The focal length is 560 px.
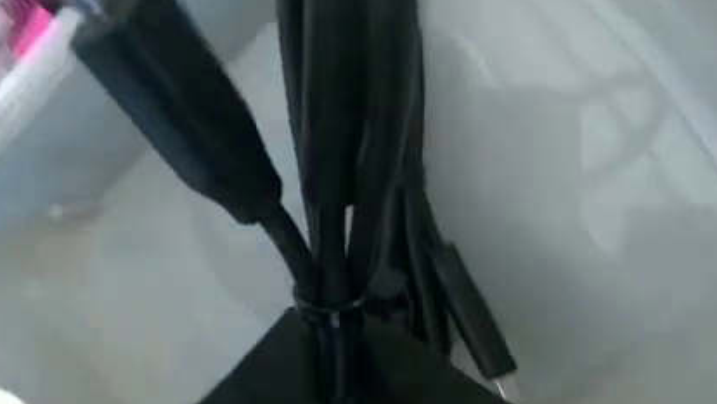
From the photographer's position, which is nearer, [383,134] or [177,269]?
[383,134]

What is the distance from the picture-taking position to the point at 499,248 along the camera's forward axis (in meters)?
0.151

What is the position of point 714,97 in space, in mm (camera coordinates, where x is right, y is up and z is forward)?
(79, 23, 140)

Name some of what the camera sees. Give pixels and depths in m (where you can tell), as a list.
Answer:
- bundled black USB cable (328, 134)
- black plug (165, 91): 0.076 m
- tie (328, 311)

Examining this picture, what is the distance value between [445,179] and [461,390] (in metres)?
0.085

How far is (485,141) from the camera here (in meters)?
0.150

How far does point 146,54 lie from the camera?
7.3cm

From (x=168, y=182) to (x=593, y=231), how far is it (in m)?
0.117

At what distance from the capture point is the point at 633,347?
14.6 centimetres

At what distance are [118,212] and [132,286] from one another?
24 millimetres

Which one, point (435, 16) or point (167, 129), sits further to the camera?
point (435, 16)

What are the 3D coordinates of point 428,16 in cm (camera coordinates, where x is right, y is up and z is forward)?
(1.7, 4.7, 15.1)

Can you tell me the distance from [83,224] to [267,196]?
0.347ft

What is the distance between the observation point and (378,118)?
0.089m

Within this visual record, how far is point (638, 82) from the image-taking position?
0.143 metres

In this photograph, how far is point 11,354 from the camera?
0.424 feet

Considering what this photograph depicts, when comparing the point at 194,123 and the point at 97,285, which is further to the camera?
the point at 97,285

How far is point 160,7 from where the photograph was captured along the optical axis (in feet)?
0.249
